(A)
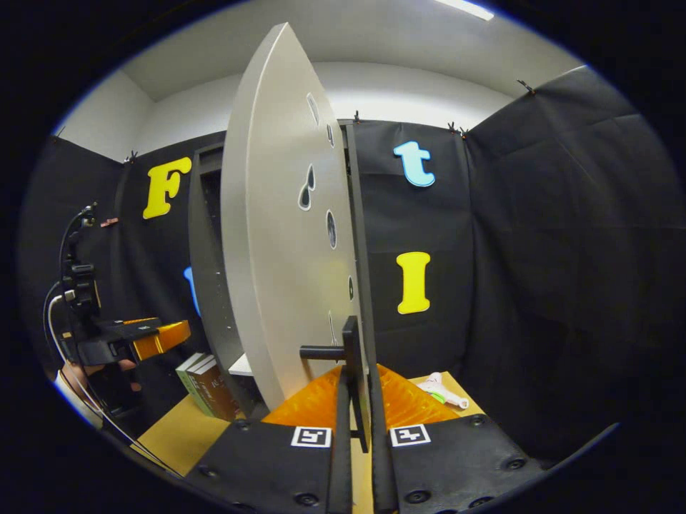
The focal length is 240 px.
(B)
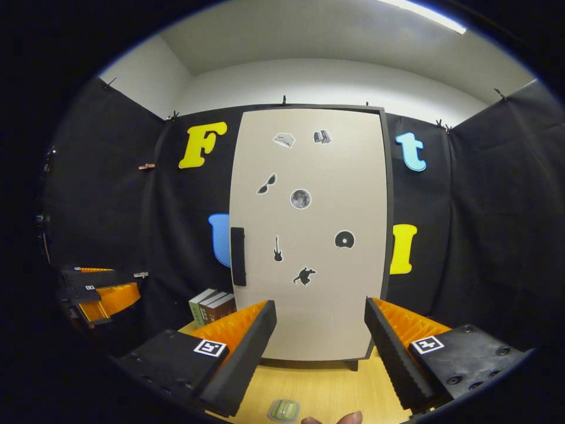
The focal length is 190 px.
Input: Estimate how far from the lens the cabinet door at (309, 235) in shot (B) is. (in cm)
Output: 28.7 cm
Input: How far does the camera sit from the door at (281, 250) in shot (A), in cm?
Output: 10.3 cm
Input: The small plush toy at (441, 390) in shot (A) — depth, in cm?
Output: 32.5 cm
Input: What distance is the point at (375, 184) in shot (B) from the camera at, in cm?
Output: 27.7 cm
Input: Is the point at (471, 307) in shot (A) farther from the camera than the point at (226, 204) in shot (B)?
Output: Nope
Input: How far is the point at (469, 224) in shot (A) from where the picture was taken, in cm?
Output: 62.0 cm
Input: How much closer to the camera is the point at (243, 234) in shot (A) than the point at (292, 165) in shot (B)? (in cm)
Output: 21.6 cm
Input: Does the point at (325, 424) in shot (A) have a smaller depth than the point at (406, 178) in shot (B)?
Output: Yep
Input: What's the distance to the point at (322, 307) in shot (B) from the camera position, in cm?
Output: 27.5 cm
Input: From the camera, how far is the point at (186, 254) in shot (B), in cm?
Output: 76.3 cm
